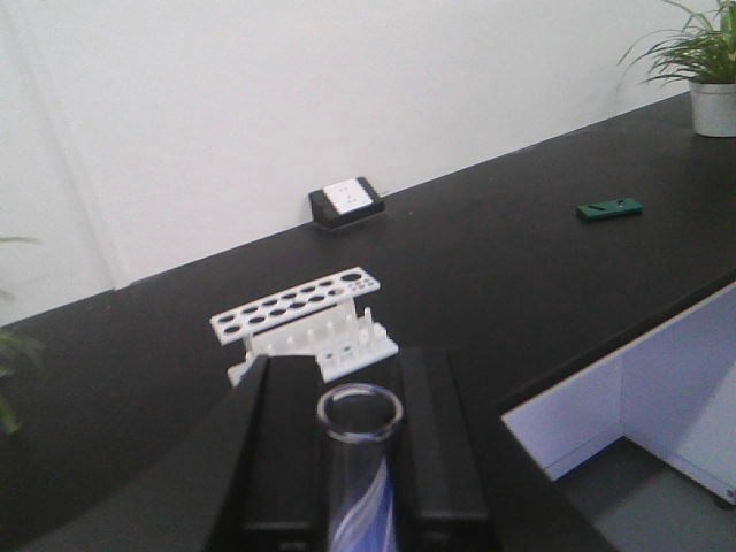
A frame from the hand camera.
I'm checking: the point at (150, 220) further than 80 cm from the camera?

yes

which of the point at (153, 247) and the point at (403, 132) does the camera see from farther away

point at (403, 132)

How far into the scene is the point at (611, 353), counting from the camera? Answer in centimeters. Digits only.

71.1

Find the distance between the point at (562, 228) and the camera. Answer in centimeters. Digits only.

104.0

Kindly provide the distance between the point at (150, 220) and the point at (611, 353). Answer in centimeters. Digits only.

85.0

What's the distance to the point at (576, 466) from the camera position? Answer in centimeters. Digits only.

148.8

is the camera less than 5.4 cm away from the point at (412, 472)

no

